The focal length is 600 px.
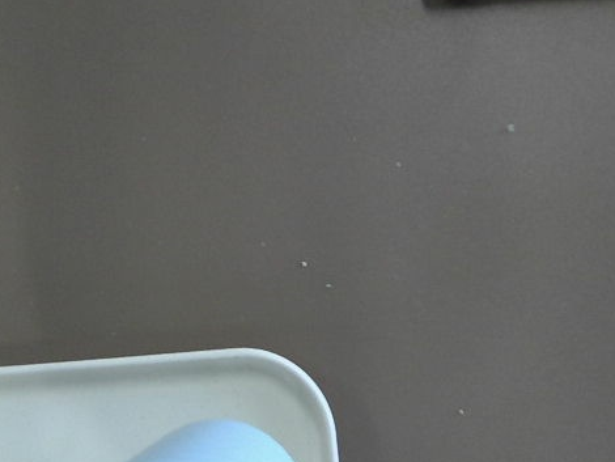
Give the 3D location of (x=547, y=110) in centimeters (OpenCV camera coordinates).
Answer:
(9.3, -4.7, 24.4)

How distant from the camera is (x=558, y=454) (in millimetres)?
234

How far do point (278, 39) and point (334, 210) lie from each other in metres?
0.074

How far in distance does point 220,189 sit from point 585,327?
152 millimetres

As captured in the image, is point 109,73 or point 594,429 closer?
point 594,429

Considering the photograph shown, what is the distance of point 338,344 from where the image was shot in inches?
9.51

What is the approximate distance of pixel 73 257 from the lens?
25.0cm

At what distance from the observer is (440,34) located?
24.9 centimetres

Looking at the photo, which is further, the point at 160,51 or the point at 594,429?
the point at 160,51

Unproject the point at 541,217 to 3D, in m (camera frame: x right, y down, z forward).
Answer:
(0.090, -0.005, 0.241)

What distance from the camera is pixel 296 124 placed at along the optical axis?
0.818 feet

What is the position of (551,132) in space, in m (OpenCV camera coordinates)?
(0.094, -0.038, 0.243)

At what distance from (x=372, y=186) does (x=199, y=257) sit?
0.076 metres

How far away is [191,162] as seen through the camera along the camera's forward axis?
0.251 m

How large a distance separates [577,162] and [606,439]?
4.15 inches

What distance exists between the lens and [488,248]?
24.1cm

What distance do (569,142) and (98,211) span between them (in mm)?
191

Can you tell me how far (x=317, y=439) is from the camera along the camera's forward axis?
9.32 inches

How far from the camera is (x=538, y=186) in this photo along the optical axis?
0.242 m

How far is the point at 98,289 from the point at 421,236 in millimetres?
135
